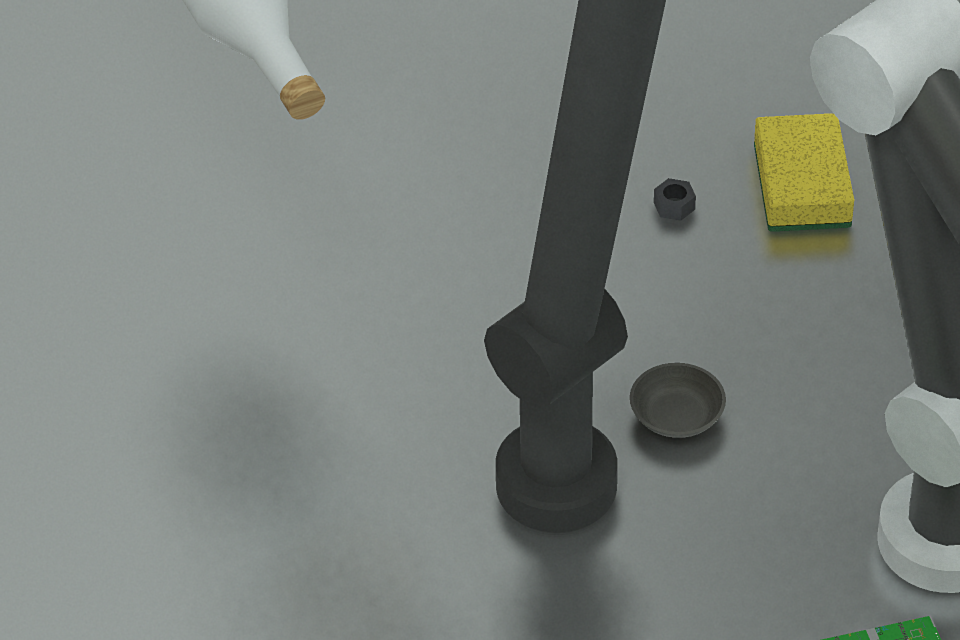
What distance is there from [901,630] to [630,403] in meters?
0.31

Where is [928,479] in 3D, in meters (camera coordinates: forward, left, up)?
(2.215, -0.334, -0.119)

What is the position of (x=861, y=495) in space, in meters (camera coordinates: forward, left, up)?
(2.361, -0.303, -0.139)

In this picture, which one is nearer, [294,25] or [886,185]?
[886,185]

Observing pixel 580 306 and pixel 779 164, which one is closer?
pixel 580 306

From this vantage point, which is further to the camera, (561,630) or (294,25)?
(294,25)

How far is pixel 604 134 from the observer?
2.01 metres

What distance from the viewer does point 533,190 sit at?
102.51 inches

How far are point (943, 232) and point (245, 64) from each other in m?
0.85

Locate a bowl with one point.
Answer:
(677, 399)

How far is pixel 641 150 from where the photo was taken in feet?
8.64

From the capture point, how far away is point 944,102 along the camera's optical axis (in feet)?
6.63

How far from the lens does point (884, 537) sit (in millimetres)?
2297

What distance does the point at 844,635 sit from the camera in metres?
2.23

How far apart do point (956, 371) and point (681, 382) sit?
1.090 feet

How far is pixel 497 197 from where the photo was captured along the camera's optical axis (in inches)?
102.31

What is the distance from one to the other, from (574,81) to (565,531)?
0.48m

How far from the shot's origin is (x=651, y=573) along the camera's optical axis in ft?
7.59
